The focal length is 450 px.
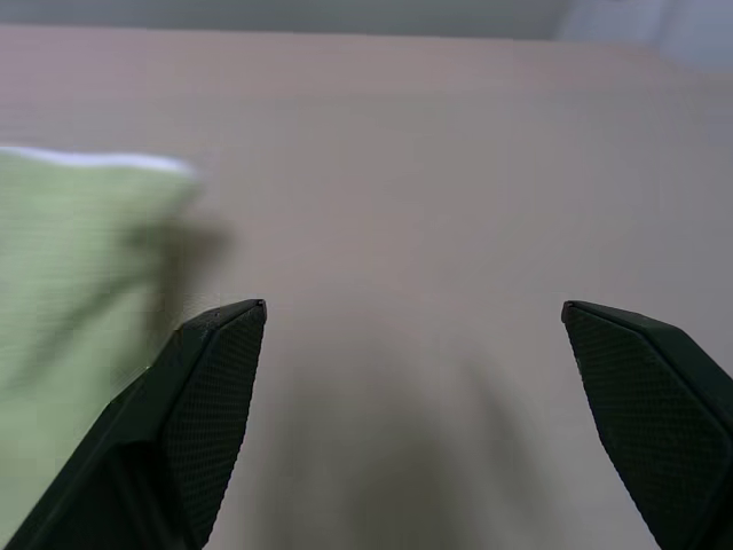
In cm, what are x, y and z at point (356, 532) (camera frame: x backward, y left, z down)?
(-14.5, 0.4, 8.2)

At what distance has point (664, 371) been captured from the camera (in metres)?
0.069

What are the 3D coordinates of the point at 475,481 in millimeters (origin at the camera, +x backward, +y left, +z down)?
(-168, -40, 76)

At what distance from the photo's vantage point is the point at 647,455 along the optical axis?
0.074 meters

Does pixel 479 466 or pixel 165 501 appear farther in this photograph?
pixel 479 466

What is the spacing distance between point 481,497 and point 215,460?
0.122m

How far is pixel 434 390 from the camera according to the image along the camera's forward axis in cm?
19.6

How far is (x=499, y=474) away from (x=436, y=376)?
0.157ft

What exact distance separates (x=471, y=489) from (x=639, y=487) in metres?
0.100

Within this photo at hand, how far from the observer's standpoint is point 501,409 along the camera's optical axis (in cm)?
19.2

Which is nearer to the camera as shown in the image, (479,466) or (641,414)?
(641,414)

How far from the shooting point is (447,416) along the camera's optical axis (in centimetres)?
18.8

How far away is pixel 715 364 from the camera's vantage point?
0.069 metres

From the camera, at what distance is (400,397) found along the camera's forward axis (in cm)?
19.0

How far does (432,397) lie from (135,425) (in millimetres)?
150

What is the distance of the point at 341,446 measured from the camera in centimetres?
16.5

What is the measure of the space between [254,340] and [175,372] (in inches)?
1.23

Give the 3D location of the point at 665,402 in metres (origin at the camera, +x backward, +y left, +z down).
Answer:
(-0.069, -0.046, 0.019)

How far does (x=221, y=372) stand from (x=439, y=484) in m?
0.119

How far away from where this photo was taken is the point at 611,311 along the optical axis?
0.298 ft
